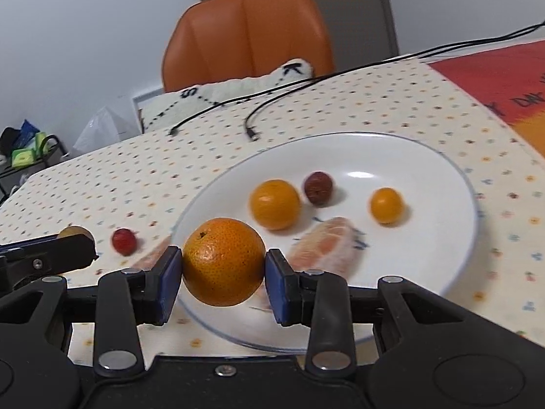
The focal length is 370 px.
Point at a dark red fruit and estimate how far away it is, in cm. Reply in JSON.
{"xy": [319, 185], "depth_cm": 27.7}
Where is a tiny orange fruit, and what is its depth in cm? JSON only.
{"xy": [387, 205], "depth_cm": 23.5}
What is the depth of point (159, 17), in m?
1.647
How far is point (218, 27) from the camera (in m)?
0.950
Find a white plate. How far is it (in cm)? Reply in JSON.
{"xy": [428, 249], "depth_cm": 20.0}
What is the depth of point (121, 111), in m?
1.832
